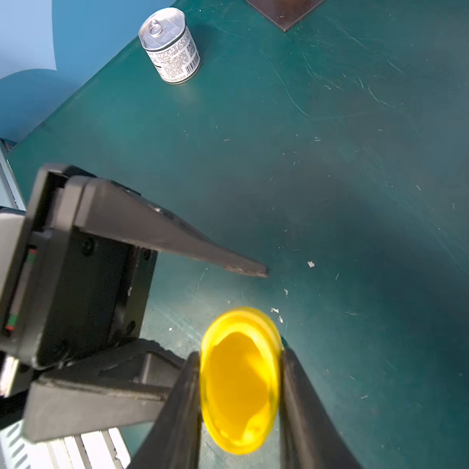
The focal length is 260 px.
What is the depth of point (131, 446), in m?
0.274
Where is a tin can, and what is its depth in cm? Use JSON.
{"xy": [169, 44], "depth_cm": 37.4}
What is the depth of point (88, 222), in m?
0.111
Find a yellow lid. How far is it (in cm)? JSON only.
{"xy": [241, 344], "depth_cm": 8.8}
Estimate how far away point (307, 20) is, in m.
0.404
